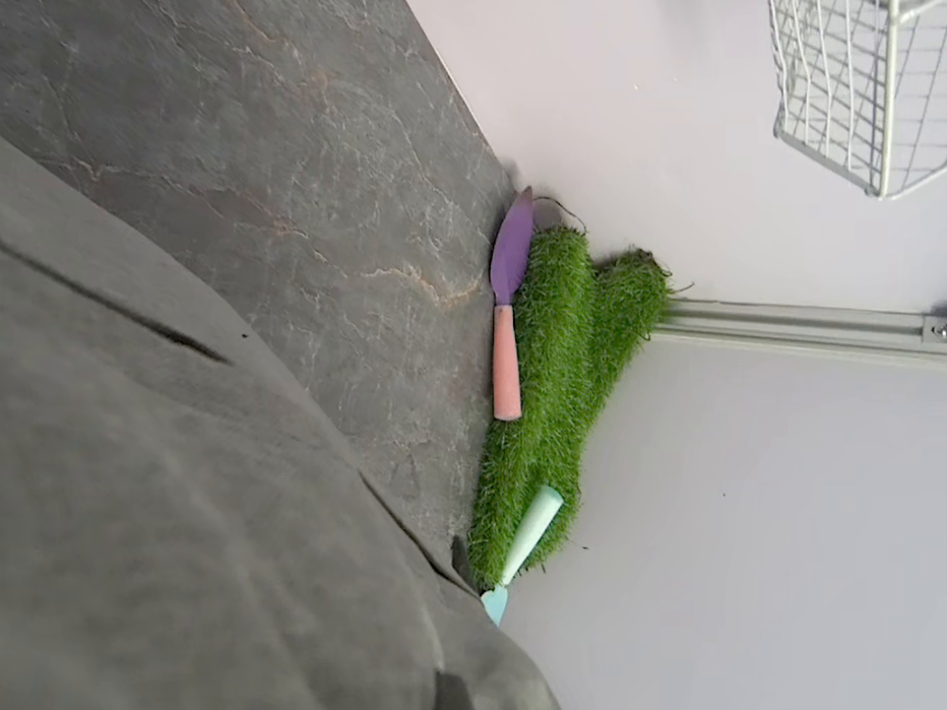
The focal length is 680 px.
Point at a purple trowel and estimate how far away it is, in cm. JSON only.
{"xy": [513, 238], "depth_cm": 66.6}
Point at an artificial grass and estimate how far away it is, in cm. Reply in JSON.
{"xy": [587, 310], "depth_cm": 74.3}
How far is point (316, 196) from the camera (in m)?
0.46
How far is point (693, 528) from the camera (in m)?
0.73
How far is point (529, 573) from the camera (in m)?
0.80
